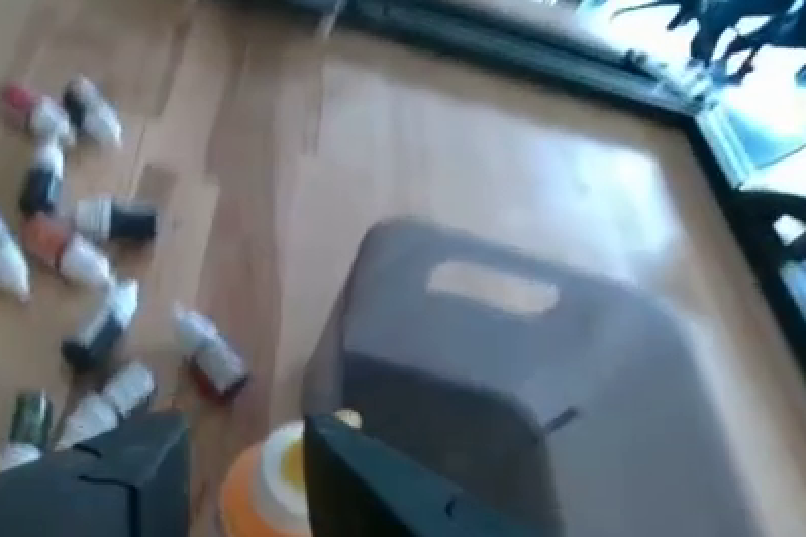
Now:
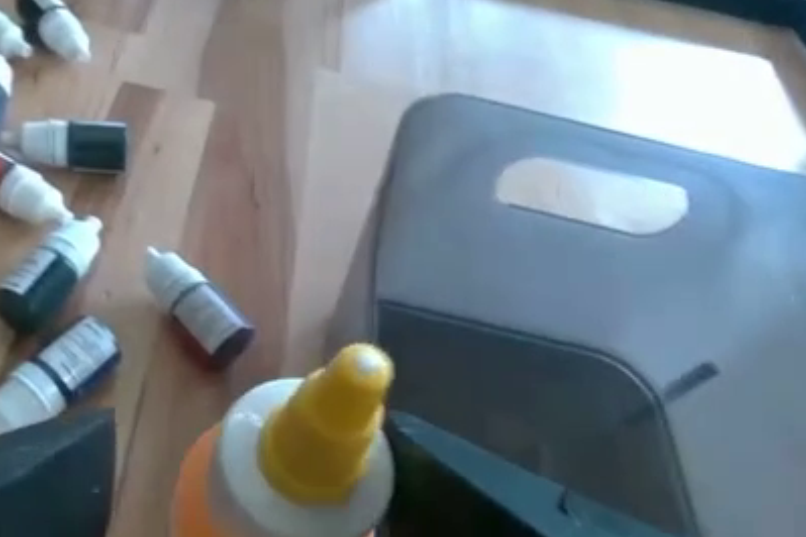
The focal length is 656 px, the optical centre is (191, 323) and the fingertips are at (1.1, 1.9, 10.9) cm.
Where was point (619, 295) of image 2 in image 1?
[514, 355]
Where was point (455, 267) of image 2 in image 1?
[401, 330]
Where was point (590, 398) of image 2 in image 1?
[495, 426]
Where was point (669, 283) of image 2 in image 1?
[549, 349]
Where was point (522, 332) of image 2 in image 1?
[448, 378]
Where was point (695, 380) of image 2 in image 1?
[565, 419]
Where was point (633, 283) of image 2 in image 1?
[523, 348]
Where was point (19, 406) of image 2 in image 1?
[87, 424]
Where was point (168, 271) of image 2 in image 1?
[191, 329]
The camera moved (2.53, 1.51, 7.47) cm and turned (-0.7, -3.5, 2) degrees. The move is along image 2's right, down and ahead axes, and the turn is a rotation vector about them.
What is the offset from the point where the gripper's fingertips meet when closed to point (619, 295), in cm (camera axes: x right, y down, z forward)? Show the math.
Match in image 1: (514, 355)
Lens distortion: small
With the camera's turn undone = (514, 355) rotated by (0.7, 3.5, -2) degrees = (566, 336)
Shift in x = 566 - 619 = -53 px
Pixels from centre = 566 - 191 = 375 px
Depth = (focal length * move right - pixels from centre * move ahead) / shift = (656 * 2.53 - 375 * 7.47) / (-53) = (1659.68 - 2801.25) / (-53) = -1141.57 / (-53) = 21.5 cm
Right of the camera: about 14.2 cm
Down from the camera: about -0.9 cm
Offset = (right, down, depth) - fingertips = (14.2, -0.9, 21.5) - (1.1, 1.9, 10.9) = (13.1, -2.8, 10.6) cm
Would the fingertips close on that exact spot? no
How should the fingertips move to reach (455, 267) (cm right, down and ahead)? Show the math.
Match in image 1: (401, 330)
Lens distortion: small
With the camera's turn undone = (401, 330) rotated by (0.7, 3.5, -2) degrees = (446, 314)
Shift in y = 314 - 267 = 47 px
Pixels from centre = 314 - 323 = -9 px
Depth = (focal length * move down - pixels from centre * move ahead) / shift = (656 * 1.51 - (-9) * 7.47) / 47 = (990.56 - (-67.23)) / 47 = 1057.79 / 47 = 22.5 cm
Right of the camera = (x - centre x) * depth / focal length = (455 - 191) * 22.5 / 656 = 9.1 cm
Down from the camera = (y - centre y) * depth / focal length = (267 - 323) * 22.5 / 656 = -1.9 cm
Offset = (right, down, depth) - fingertips = (9.1, -1.9, 22.5) - (1.1, 1.9, 10.9) = (8.0, -3.8, 11.6) cm
Would the fingertips close on that exact spot? no
